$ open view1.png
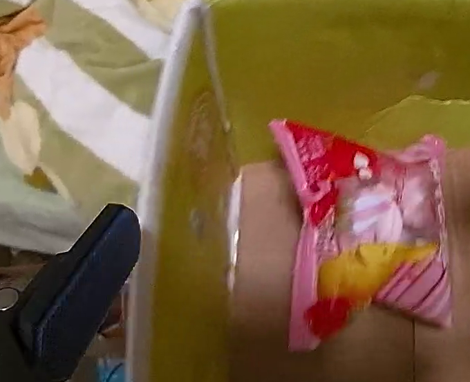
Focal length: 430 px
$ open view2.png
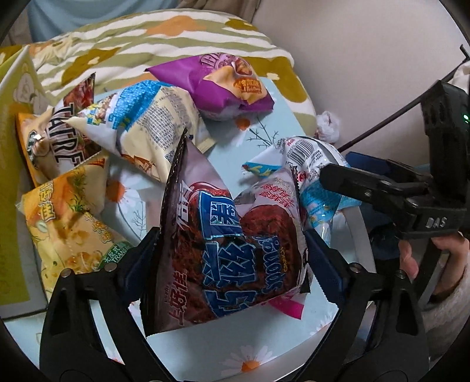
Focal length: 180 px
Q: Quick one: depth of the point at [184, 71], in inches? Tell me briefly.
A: 6.0 inches.
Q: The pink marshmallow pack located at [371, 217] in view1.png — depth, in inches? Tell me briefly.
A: 7.4 inches, roughly.
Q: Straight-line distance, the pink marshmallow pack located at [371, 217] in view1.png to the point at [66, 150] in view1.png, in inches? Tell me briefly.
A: It's about 14.8 inches.
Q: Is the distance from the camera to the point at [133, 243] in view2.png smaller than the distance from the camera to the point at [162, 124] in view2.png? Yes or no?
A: no
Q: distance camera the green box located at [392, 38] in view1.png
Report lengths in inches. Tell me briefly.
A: 7.3 inches from the camera.
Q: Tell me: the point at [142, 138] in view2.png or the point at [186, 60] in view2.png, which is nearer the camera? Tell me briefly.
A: The point at [142, 138] in view2.png, I think.
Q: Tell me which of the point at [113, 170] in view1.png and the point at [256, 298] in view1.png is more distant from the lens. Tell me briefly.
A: the point at [113, 170] in view1.png
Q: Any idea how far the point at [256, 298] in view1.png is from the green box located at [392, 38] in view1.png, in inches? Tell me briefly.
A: I get 6.3 inches.
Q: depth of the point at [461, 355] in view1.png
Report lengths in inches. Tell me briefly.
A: The camera is 8.6 inches from the point at [461, 355] in view1.png.
